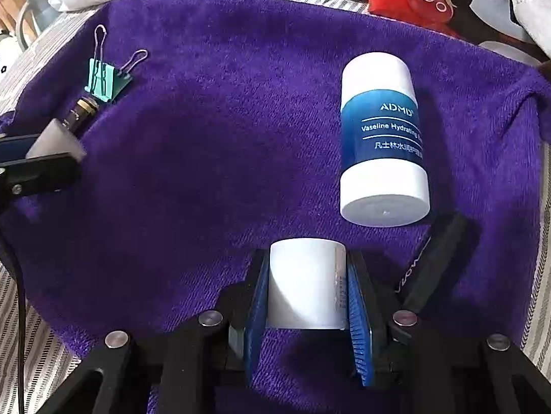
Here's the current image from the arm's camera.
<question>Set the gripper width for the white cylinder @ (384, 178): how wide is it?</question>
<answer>1.3 inches</answer>
